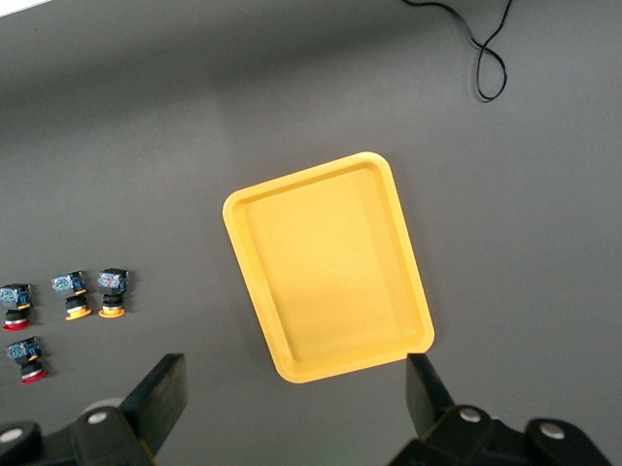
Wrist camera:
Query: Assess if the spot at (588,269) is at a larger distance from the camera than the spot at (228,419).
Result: No.
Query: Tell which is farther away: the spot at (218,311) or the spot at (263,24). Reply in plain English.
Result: Given the spot at (218,311) and the spot at (263,24), the farther one from the lens is the spot at (218,311).
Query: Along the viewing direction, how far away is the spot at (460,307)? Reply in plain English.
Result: The distance between the camera and the spot at (460,307) comes out to 61.2 cm.
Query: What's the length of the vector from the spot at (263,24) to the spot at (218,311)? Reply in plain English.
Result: The distance from the spot at (263,24) to the spot at (218,311) is 46.6 cm.
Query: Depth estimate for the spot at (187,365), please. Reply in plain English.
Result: The spot at (187,365) has a depth from the camera of 67.5 cm.
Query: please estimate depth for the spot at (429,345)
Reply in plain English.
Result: From the viewpoint of this photo, the spot at (429,345) is 60.0 cm away.
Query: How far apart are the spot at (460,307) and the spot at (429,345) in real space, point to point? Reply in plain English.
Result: The Euclidean distance from the spot at (460,307) to the spot at (429,345) measures 8.1 cm.
